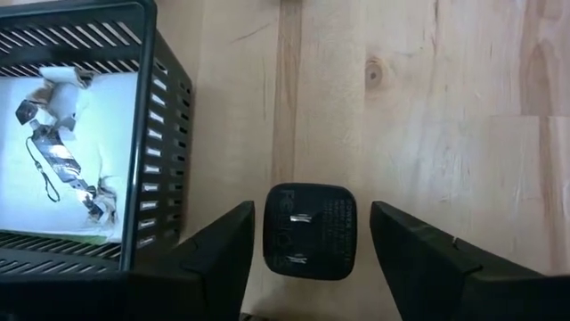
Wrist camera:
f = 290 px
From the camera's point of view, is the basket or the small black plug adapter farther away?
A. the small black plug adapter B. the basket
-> B.
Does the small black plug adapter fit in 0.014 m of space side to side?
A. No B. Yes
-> A.
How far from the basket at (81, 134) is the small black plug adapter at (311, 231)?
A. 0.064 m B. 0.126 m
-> B.
